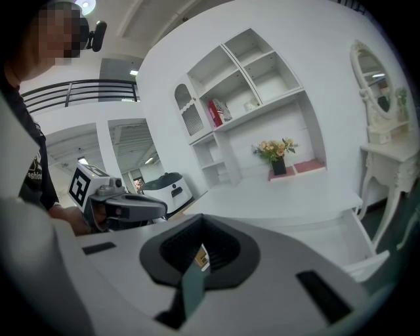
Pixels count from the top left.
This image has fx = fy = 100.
Depth ordering question: the point at x=257, y=160 in front of the point at x=116, y=151 relative to the camera?
Yes
Pick the farther one: the point at x=251, y=215 or the point at x=204, y=141.
point at x=204, y=141
The packet at x=203, y=257 or the point at x=165, y=85: which one is farther away from the camera?
point at x=165, y=85
